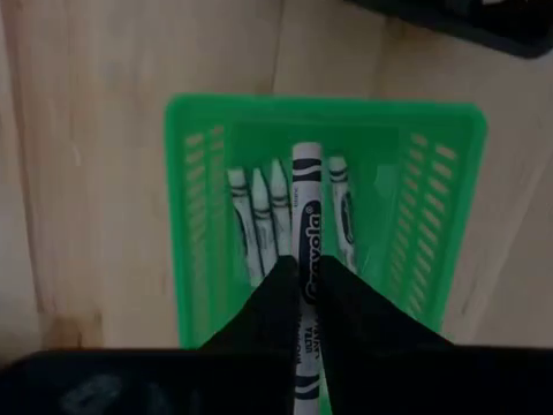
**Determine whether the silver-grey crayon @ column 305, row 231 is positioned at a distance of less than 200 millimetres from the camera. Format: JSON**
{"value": true}

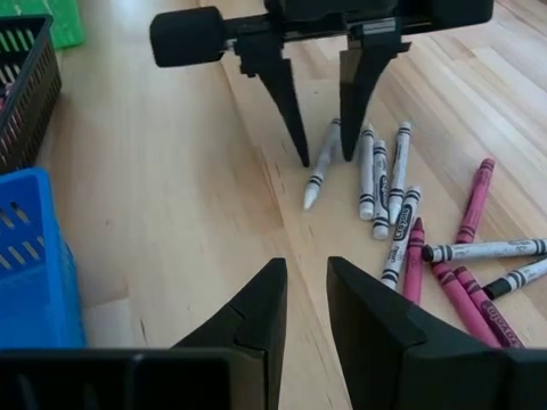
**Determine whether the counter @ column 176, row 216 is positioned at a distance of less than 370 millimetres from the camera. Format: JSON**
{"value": true}

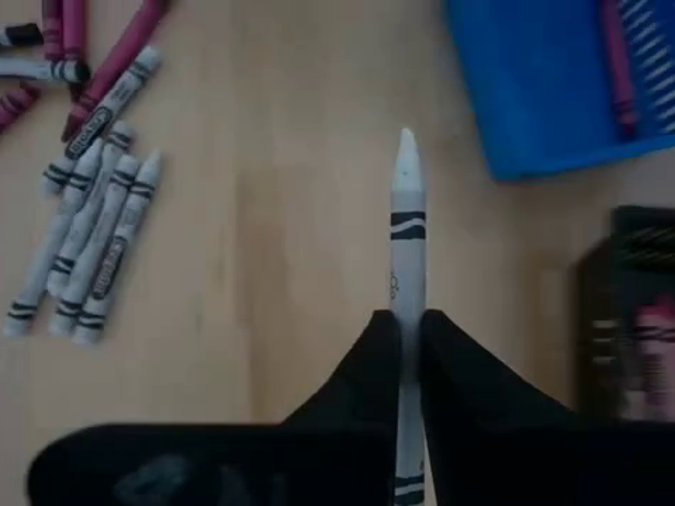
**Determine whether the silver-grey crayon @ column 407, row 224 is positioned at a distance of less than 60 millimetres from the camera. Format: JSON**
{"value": false}

